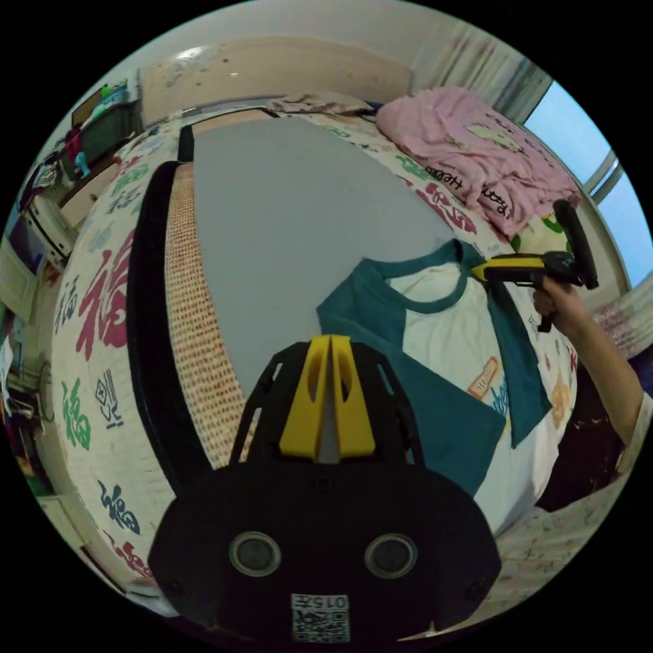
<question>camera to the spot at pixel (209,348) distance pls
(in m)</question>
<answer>About 0.228 m from the camera.</answer>
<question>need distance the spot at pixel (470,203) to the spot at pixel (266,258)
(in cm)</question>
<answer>Around 83.7 cm.</answer>
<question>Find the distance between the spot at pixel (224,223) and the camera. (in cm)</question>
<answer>The depth is 29.7 cm.</answer>
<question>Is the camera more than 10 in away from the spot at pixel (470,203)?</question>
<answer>Yes</answer>
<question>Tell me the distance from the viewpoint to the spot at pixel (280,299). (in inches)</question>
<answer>Approximately 10.5 in.</answer>
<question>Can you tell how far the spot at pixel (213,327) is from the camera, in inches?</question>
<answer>It's roughly 9.4 in from the lens.</answer>
